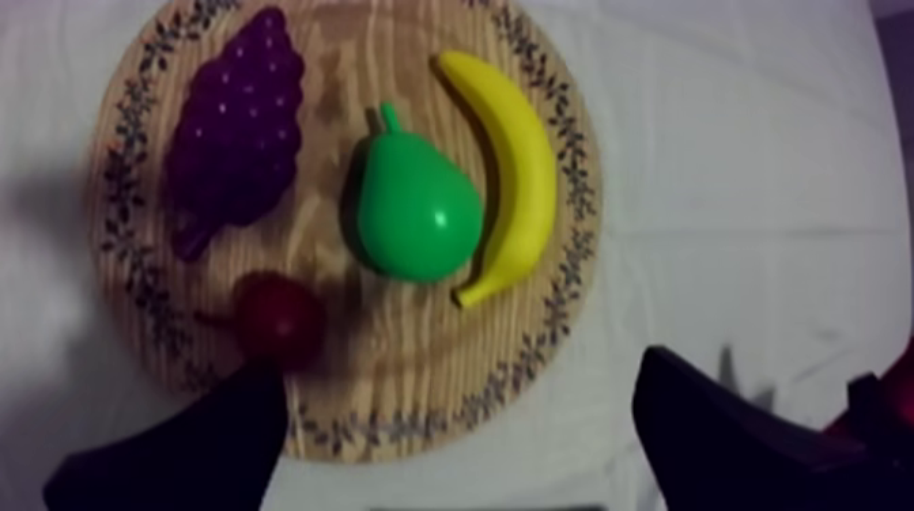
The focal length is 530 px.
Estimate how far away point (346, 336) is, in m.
0.303
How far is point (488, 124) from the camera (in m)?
0.317
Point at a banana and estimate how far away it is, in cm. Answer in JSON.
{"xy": [510, 163], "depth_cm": 31.4}
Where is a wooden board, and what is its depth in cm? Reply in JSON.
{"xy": [342, 56], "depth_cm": 30.1}
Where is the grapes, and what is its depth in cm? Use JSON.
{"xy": [231, 128], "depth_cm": 22.7}
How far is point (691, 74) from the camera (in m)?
0.440
